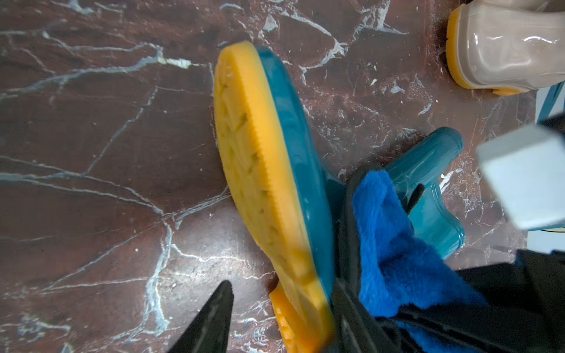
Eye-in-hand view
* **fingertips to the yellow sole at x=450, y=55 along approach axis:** 23.5 cm
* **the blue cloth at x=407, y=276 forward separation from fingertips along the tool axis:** 1.2 cm
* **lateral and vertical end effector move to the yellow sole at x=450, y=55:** right: 22.2 cm, up: 10.3 cm
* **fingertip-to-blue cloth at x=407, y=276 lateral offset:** right: 7.0 cm
